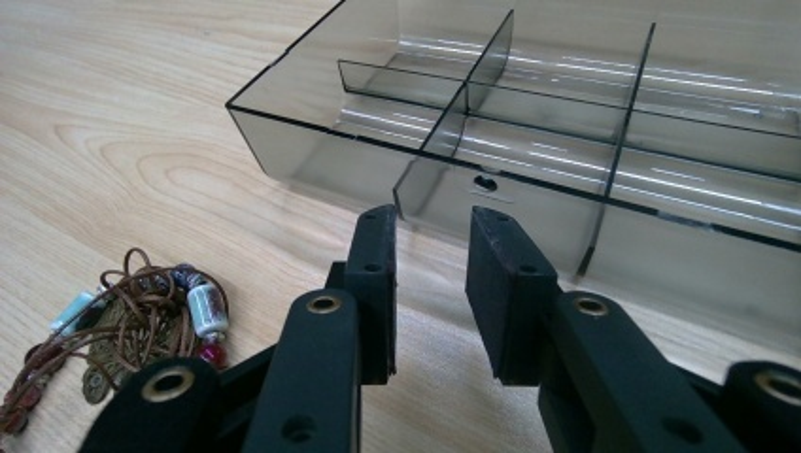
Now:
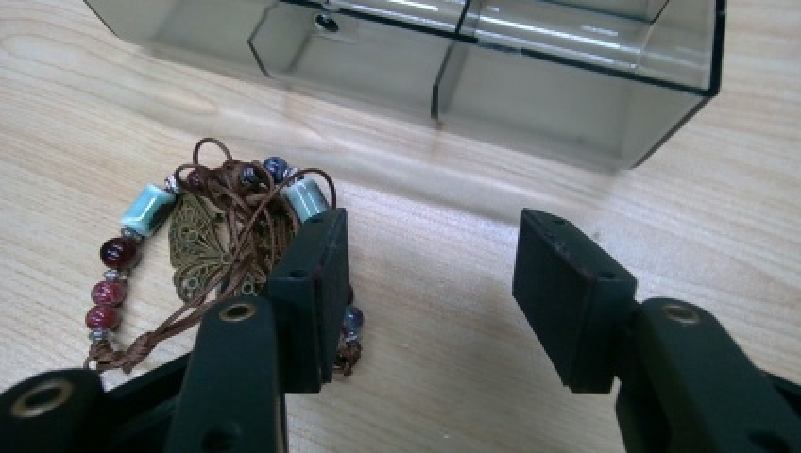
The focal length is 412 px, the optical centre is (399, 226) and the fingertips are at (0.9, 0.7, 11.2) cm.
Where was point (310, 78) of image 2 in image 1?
[440, 223]
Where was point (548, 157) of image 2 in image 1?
[714, 328]
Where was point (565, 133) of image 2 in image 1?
[731, 300]
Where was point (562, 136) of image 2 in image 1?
[727, 304]
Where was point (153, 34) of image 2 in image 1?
[293, 172]
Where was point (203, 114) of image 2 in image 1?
[330, 248]
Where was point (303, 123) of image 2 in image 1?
[430, 266]
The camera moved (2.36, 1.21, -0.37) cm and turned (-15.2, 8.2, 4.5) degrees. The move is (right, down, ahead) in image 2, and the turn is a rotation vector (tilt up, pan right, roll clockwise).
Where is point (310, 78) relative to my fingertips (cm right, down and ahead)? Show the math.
Match in image 1: (440, 223)
Lens distortion: small
Corrected for the turn = (440, 223) rotated by (15.2, -8.2, -4.5) degrees = (376, 110)
Shift in x = 376 - 310 = 66 px
Pixels from centre = 376 - 399 = -23 px
Depth = (focal length * move right - pixels from centre * move ahead) / shift = (412 * 2.36 - (-23) * (-0.37)) / 66 = (972.32 - 8.51) / 66 = 963.81 / 66 = 14.6 cm
Right of the camera = (x - centre x) * depth / focal length = (310 - 399) * 14.6 / 412 = -3.2 cm
Down from the camera = (y - centre y) * depth / focal length = (78 - 226) * 14.6 / 412 = -5.2 cm
From the fingertips = (right, down, depth) - fingertips = (-3.2, -5.2, 14.6) - (0.9, 0.7, 11.2) = (-4.1, -5.9, 3.4) cm
Would the fingertips close on that exact spot? no
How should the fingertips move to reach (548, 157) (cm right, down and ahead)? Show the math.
Match in image 1: (714, 328)
Lens distortion: small
Corrected for the turn = (714, 328) rotated by (15.2, -8.2, -4.5) degrees = (626, 193)
Shift in x = 626 - 548 = 78 px
Pixels from centre = 626 - 399 = 227 px
Depth = (focal length * move right - pixels from centre * move ahead) / shift = (412 * 2.36 - 227 * (-0.37)) / 78 = (972.32 - (-83.99)) / 78 = 1056.31 / 78 = 13.5 cm
Right of the camera = (x - centre x) * depth / focal length = (548 - 399) * 13.5 / 412 = 4.9 cm
Down from the camera = (y - centre y) * depth / focal length = (157 - 226) * 13.5 / 412 = -2.3 cm
From the fingertips = (right, down, depth) - fingertips = (4.9, -2.3, 13.5) - (0.9, 0.7, 11.2) = (4.0, -3.0, 2.3) cm
Would the fingertips close on that exact spot? no
